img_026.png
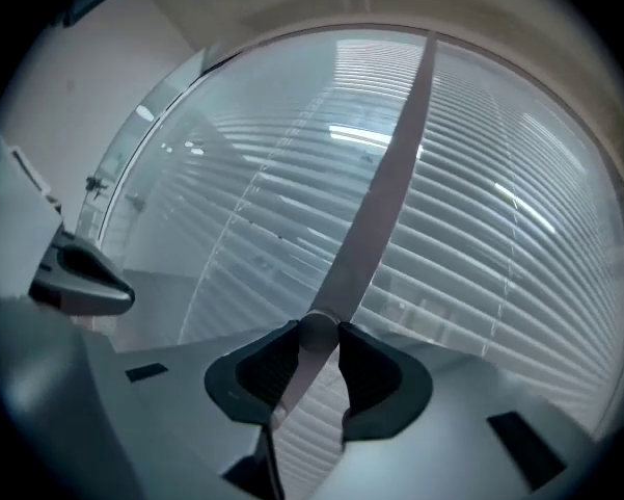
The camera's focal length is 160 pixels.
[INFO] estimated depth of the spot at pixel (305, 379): 4.6 inches.
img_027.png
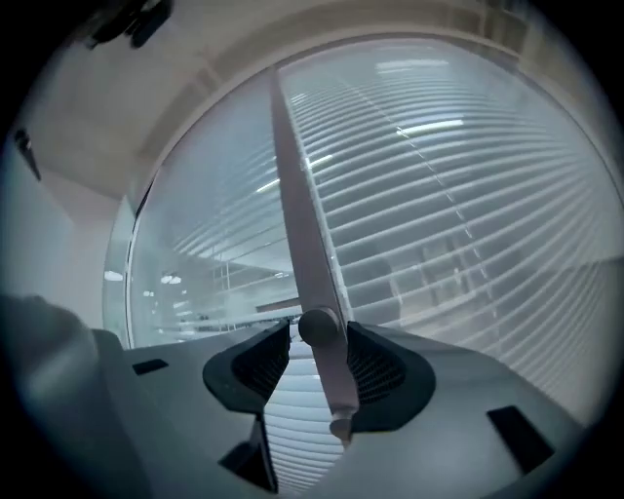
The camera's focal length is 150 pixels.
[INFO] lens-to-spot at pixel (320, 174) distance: 6.7 inches.
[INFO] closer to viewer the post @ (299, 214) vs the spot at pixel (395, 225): The spot at pixel (395, 225).
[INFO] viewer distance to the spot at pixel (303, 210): 5.9 inches.
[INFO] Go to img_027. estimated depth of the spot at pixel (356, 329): 3.4 inches.
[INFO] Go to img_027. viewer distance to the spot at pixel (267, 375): 2.7 inches.
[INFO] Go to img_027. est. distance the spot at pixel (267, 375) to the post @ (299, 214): 5.4 inches.
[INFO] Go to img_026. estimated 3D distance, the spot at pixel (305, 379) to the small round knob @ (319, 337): 2.1 inches.
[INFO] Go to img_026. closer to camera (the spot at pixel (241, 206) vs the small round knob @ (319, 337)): The small round knob @ (319, 337).
